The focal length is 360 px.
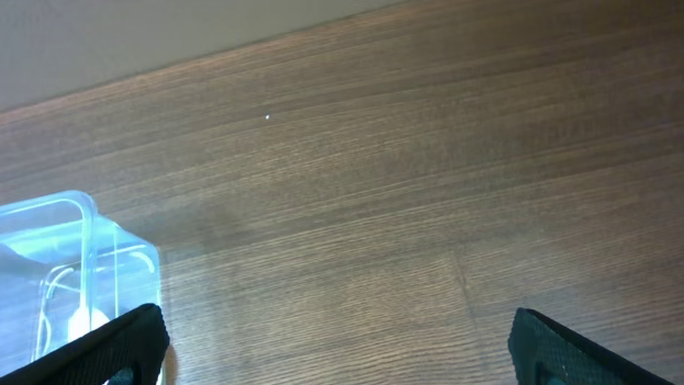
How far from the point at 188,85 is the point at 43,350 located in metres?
0.285

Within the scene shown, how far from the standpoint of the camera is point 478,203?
31.6cm

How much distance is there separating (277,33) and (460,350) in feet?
1.214

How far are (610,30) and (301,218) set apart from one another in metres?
0.378

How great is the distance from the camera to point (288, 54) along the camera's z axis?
0.398 metres

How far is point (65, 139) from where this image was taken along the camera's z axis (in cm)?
37.9

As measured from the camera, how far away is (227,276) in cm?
30.9

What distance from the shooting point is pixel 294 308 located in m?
0.294

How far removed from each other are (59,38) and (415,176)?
0.371m

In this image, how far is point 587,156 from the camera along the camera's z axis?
0.324 metres

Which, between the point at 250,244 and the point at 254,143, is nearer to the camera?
the point at 250,244

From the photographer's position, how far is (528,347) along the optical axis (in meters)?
0.086

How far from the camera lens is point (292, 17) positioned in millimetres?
390

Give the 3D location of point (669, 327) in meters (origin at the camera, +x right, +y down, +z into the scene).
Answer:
(0.245, 0.101, 0.268)

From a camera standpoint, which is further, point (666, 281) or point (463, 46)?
point (463, 46)

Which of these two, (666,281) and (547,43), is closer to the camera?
(666,281)

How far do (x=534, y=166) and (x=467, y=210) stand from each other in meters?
0.077

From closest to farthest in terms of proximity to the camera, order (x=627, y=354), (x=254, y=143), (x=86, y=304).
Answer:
(x=86, y=304) → (x=627, y=354) → (x=254, y=143)

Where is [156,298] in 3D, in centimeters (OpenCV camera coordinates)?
(-16.1, 9.3, 30.5)

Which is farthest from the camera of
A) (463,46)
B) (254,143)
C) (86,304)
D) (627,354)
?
(463,46)

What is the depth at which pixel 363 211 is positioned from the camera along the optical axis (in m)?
0.321

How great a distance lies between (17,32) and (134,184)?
0.174m

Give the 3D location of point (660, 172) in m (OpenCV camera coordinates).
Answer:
(0.279, -0.017, 0.313)
